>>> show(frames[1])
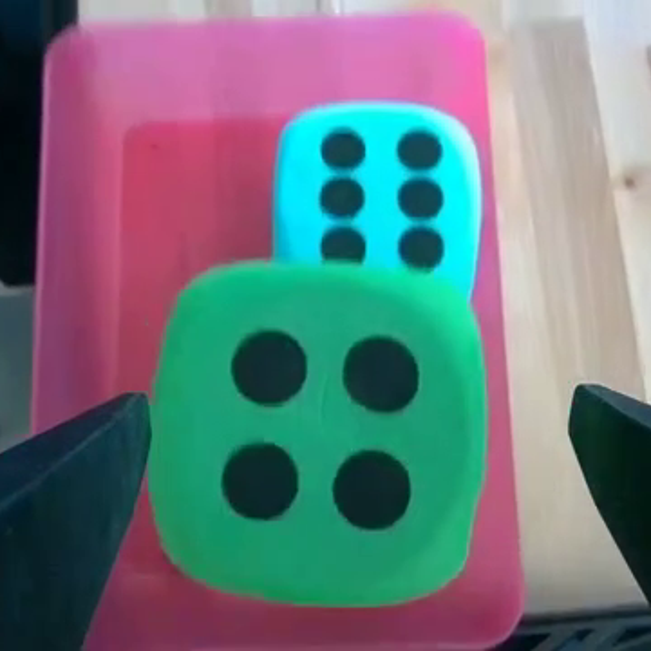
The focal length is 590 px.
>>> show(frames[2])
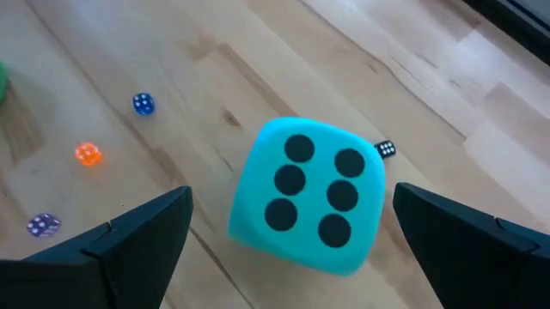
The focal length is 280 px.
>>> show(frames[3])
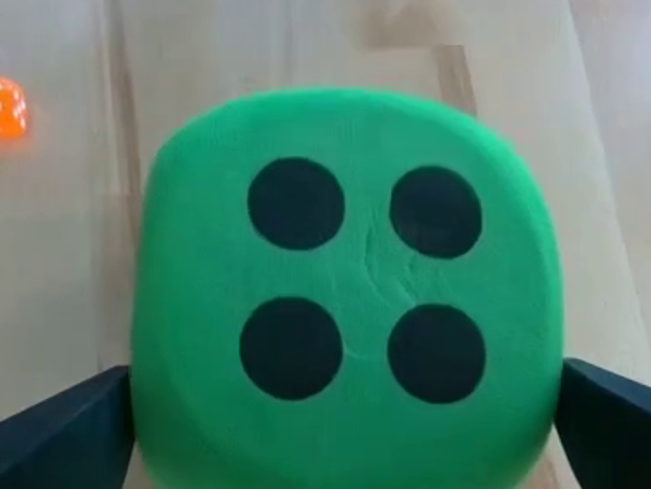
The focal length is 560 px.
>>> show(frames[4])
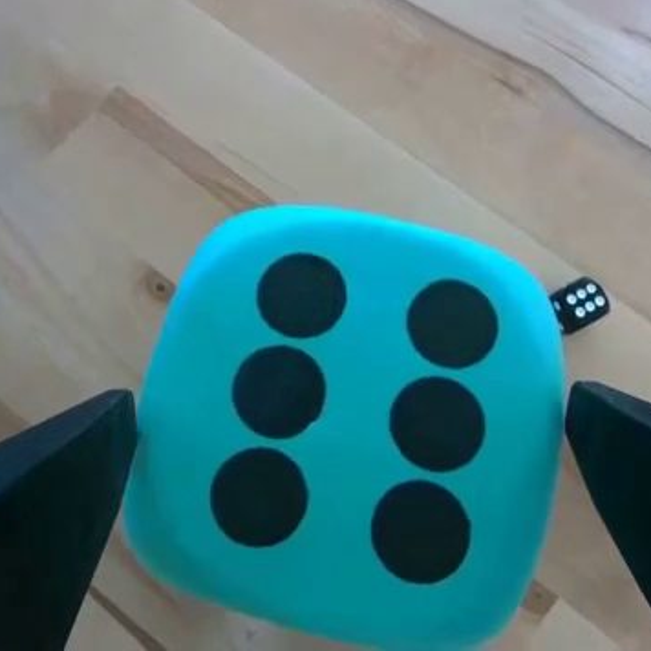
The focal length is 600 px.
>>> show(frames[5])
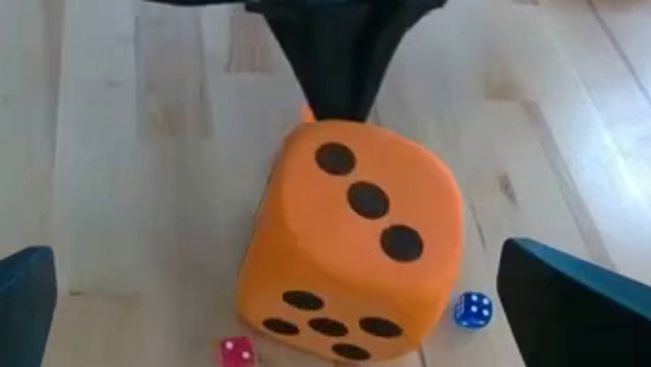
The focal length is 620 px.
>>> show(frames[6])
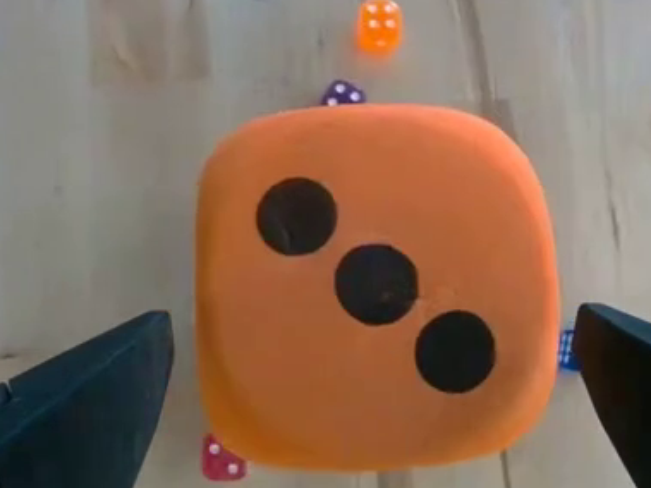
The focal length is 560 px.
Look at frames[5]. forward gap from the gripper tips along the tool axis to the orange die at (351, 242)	0.117 metres
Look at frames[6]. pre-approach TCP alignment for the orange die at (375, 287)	left by 0.002 metres / up by 0.006 metres
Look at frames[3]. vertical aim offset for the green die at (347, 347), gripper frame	up by 0.014 metres
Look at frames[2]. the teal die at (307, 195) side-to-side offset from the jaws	right by 0.007 metres
